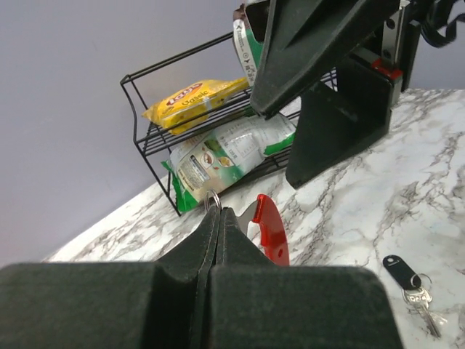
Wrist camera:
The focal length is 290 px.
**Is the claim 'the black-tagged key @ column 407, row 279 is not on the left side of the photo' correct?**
yes

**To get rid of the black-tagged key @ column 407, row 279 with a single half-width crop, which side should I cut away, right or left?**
right

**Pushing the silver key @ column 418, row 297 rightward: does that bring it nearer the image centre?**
no

